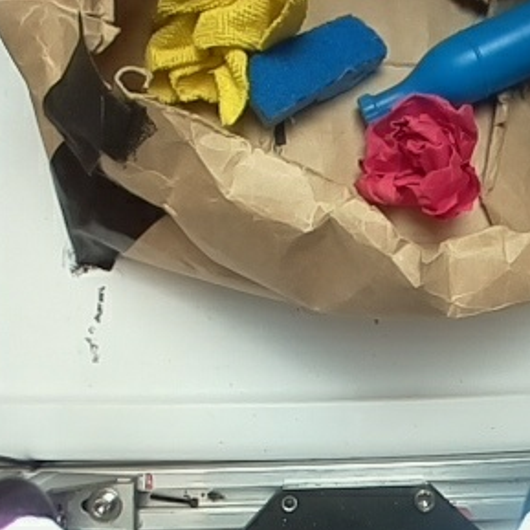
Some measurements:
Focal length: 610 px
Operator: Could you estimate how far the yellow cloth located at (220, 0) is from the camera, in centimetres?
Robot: 25.2 centimetres
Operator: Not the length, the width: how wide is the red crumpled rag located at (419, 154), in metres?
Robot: 0.048 metres
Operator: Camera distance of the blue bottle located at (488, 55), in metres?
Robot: 0.263 metres
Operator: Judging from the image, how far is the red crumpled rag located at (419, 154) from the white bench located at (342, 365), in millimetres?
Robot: 98 millimetres
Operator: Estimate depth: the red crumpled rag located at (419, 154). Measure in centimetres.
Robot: 25.3 centimetres
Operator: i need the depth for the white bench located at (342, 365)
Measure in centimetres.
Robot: 27.5 centimetres
